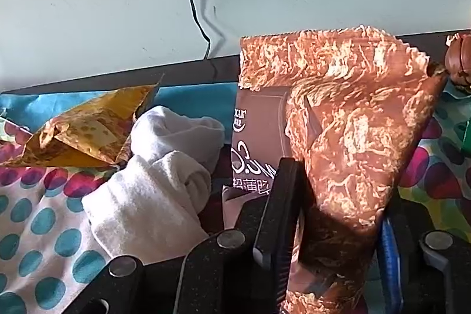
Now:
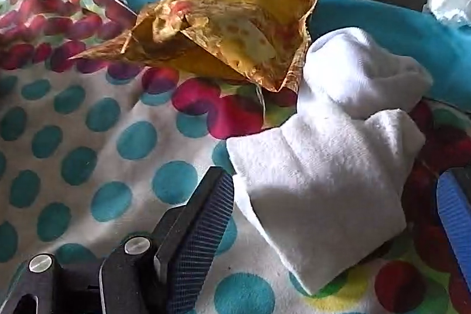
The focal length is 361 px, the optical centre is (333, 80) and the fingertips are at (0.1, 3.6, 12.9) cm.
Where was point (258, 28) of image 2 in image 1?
[103, 124]
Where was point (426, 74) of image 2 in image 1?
[219, 126]
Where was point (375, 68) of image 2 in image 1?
[167, 128]
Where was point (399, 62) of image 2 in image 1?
[192, 121]
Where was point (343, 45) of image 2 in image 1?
[146, 120]
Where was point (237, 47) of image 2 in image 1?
[87, 139]
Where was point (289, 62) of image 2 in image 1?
[124, 142]
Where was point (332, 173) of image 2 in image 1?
[132, 199]
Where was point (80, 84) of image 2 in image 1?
[4, 194]
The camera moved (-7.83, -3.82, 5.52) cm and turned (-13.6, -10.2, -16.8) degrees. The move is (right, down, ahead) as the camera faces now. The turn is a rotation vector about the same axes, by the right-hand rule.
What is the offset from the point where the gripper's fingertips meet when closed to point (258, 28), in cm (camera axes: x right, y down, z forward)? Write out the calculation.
In image 1: (103, 124)
Lens distortion: too large to triangulate
Estimated depth ≈ 18.2 cm
Right of the camera = (x − centre x) × depth ÷ focal length = (258 − 333) × 18.2 ÷ 361 = -3.8 cm
Down from the camera = (y − centre y) × depth ÷ focal length = (28 − 80) × 18.2 ÷ 361 = -2.6 cm
Offset = (right, down, depth) − fingertips = (-3.8, -2.6, 18.2) − (0.1, 3.6, 12.9) = (-3.9, -6.2, 5.3) cm
Would the fingertips close on that exact spot? no
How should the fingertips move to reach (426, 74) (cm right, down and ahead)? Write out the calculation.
In image 1: (219, 126)
Lens distortion: small
Corrected for the turn = (219, 126) rotated by (13.6, 10.2, 16.8) degrees = (290, 16)
Shift in x = 290 − 426 = -136 px
Pixels from centre = 290 − 333 = -43 px
Depth = (focal length × move right − pixels from centre × move ahead) ÷ shift = (361 × (-7.83) − (-43) × 5.52) ÷ (-136) = (-2826.63 − (-237.36)) ÷ (-136) = -2589.27 ÷ (-136) = 19.0 cm
Right of the camera = (x − centre x) × depth ÷ focal length = (426 − 333) × 19.0 ÷ 361 = 4.9 cm
Down from the camera = (y − centre y) × depth ÷ focal length = (74 − 80) × 19.0 ÷ 361 = -0.3 cm
Offset = (right, down, depth) − fingertips = (4.9, -0.3, 19.0) − (0.1, 3.6, 12.9) = (4.8, -3.9, 6.1) cm
Would the fingertips close on that exact spot? no
